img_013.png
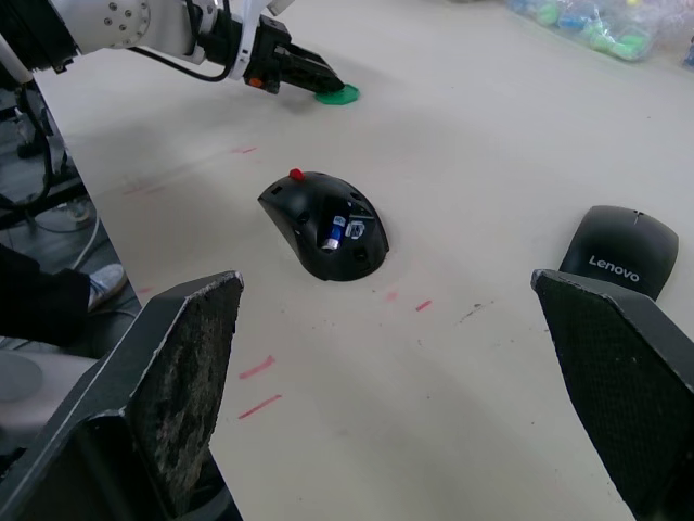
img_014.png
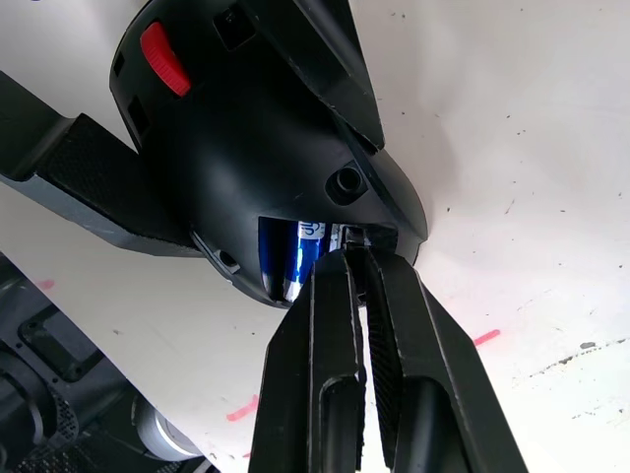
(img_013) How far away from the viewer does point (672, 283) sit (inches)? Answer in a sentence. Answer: Along the camera's viewing axis, point (672, 283) is 9.9 inches out.
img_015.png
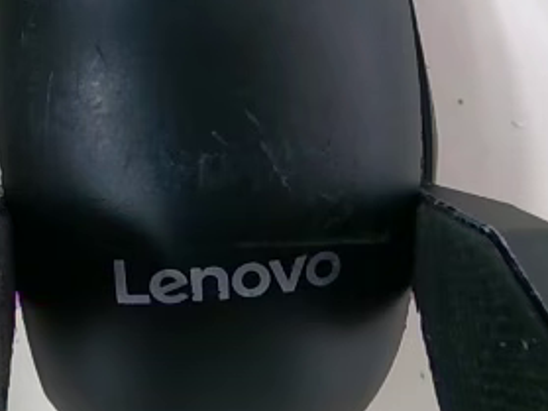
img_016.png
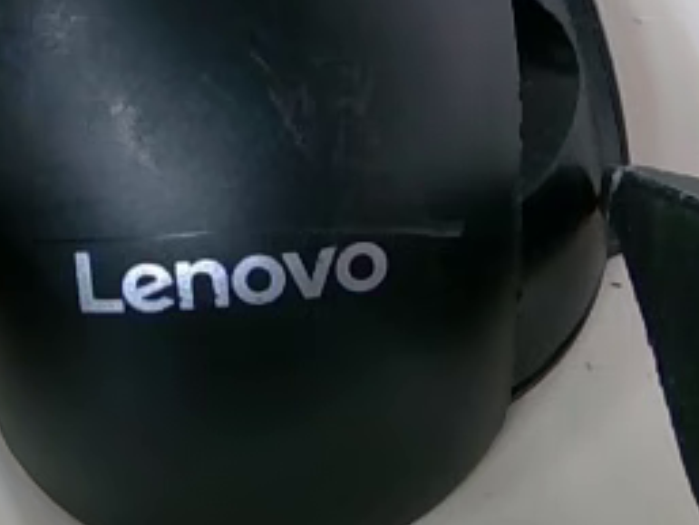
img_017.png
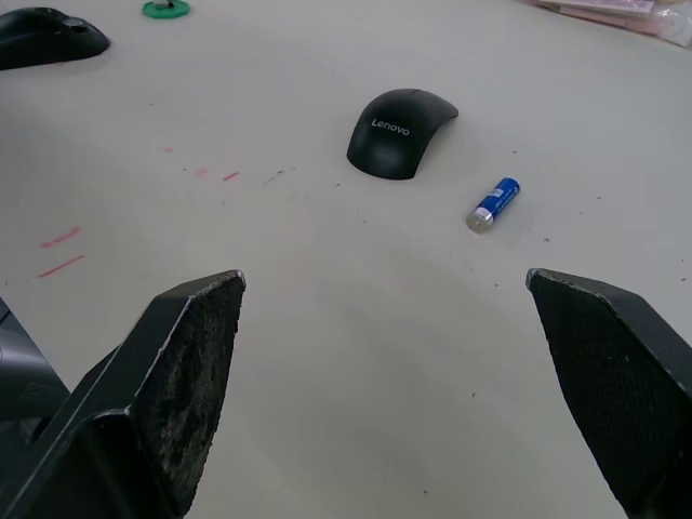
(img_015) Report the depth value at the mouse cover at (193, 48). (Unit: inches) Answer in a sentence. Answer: The camera sees the mouse cover at (193, 48) at a depth of 3.4 inches.
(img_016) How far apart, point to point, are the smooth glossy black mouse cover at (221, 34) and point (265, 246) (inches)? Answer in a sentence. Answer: The real-world distance between the smooth glossy black mouse cover at (221, 34) and point (265, 246) is approximately 0.8 inches.
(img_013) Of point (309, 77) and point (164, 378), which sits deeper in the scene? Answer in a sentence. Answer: Of point (309, 77) and point (164, 378), the more distant from the viewpoint is point (309, 77).
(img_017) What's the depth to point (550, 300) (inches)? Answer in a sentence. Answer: The distance from the camera to point (550, 300) is 3.6 inches.
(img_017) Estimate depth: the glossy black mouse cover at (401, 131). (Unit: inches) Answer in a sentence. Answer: Measured from the camera, the glossy black mouse cover at (401, 131) is 10.5 inches away.
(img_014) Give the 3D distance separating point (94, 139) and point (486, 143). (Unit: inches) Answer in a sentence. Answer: Point (94, 139) and point (486, 143) are 3.9 inches apart.
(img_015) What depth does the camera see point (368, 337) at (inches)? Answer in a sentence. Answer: Looking through the camera, point (368, 337) is about 3.7 inches away.
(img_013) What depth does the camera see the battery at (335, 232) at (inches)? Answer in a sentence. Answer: From where the picture was taken, the battery at (335, 232) is about 10.3 inches away.
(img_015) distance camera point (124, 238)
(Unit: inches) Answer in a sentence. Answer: Point (124, 238) has a depth from the camera of 3.3 inches.
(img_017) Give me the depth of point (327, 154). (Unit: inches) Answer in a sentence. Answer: Judging by eye, point (327, 154) is 11.3 inches from the camera.
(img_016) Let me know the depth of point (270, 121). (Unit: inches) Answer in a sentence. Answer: Looking through the camera, point (270, 121) is about 3.6 inches away.
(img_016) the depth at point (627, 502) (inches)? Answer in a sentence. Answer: The range from the camera to point (627, 502) is 4.2 inches.
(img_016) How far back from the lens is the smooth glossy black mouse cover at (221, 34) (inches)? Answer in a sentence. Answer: The photo places the smooth glossy black mouse cover at (221, 34) at a depth of 3.7 inches.
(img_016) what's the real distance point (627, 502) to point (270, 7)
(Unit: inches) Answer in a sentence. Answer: distance from point (627, 502) to point (270, 7) is roughly 2.2 inches
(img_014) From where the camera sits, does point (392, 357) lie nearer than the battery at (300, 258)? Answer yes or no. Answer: yes
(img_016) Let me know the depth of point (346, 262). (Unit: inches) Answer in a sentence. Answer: Seen from the camera, point (346, 262) lies at a depth of 3.6 inches.
